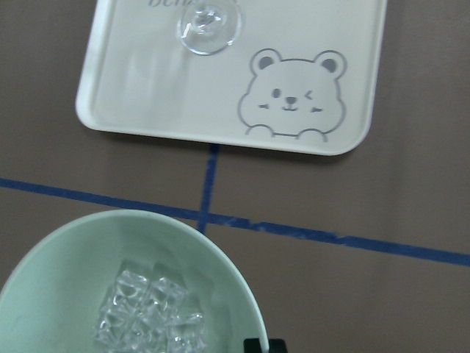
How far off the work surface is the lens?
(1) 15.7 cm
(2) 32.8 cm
(2) 32.8 cm
